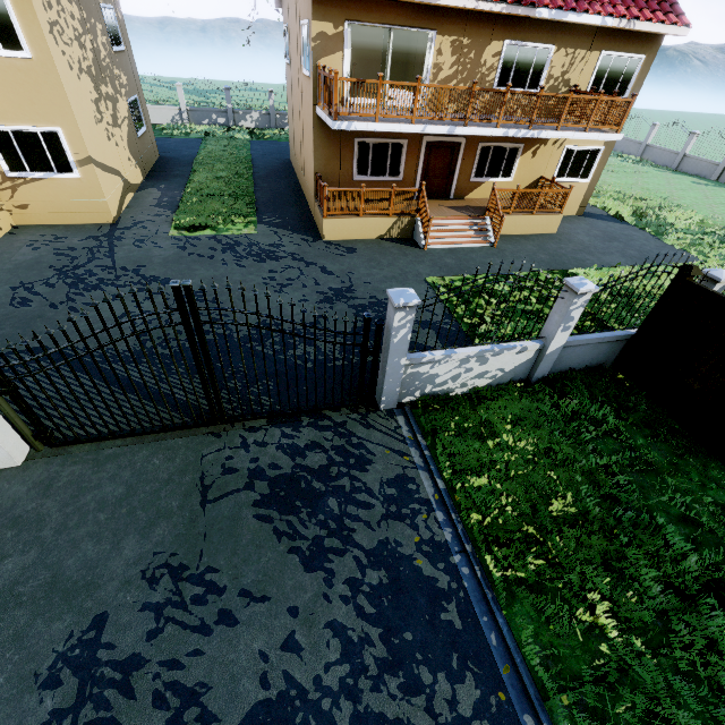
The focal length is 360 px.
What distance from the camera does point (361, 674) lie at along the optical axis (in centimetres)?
414

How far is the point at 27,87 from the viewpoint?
33.6 feet

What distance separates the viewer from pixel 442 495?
5.89 meters

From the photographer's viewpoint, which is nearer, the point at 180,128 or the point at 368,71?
the point at 368,71

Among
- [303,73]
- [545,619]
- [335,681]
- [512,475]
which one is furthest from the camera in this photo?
[303,73]

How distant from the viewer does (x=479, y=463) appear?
6309 mm

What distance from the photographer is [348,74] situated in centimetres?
1187

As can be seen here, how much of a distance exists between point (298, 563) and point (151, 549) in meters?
2.02

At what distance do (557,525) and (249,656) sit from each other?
4595mm

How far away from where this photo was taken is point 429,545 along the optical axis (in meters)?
5.29

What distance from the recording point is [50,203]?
39.8 feet

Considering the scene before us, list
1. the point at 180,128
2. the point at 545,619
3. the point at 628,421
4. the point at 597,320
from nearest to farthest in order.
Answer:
1. the point at 545,619
2. the point at 628,421
3. the point at 597,320
4. the point at 180,128

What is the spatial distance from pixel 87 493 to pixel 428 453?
543 centimetres

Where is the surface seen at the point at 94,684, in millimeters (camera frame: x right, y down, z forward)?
(-2891, 3478, 3912)

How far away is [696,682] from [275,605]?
5123 millimetres

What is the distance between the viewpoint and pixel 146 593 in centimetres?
457

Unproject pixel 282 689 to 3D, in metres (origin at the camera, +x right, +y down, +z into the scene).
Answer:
(-0.88, 3.60, 3.99)

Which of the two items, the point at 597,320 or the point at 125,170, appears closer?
the point at 597,320

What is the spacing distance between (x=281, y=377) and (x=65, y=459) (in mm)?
3809

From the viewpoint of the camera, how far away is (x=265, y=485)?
5785mm

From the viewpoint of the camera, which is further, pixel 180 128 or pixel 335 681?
pixel 180 128

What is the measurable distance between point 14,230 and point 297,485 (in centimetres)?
1368

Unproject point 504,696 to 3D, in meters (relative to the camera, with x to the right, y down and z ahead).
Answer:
(1.61, 3.78, 4.11)
